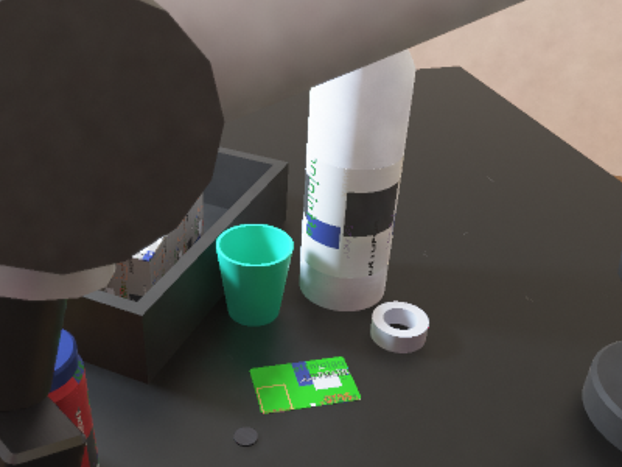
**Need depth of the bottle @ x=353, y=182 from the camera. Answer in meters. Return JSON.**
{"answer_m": 0.631}

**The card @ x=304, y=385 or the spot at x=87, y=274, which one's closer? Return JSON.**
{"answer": "spot at x=87, y=274"}

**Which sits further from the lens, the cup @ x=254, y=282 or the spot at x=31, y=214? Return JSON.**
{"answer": "cup @ x=254, y=282"}

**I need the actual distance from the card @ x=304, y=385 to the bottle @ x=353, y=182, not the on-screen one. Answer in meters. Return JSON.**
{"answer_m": 0.180}

